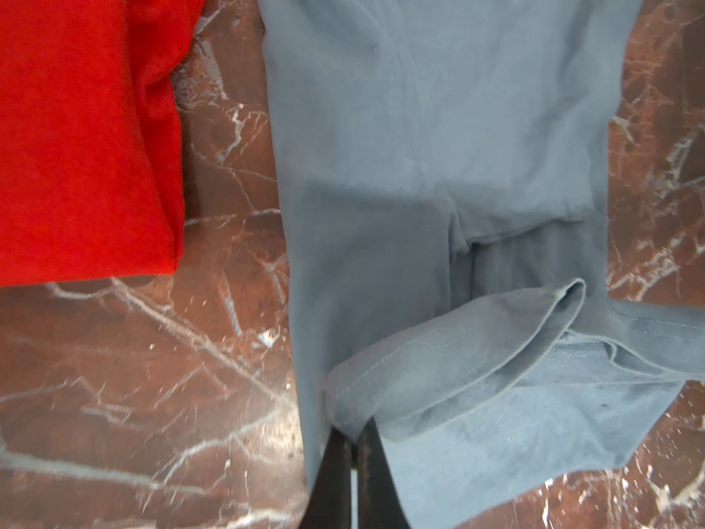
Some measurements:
### Is point (602,24) more than 0.12 meters from where the picture was taken?
yes

### Guess how far point (329,139) is from the lens. I need it in m. A rough figure will do.
about 0.17 meters

### How far off is point (451,43) from point (515,98), in m? A rough figure will do.
about 0.05 meters

### Along the camera's depth axis, how much farther is point (626,198) than point (154,367), in m? A rough figure will do.
about 0.06 meters

### What's the camera depth reading for point (213,273), in m? A rough figure will do.
about 0.18 meters

### Can you tell how far point (515,98) is from the camera, in m? A rough figure will do.
about 0.20 meters

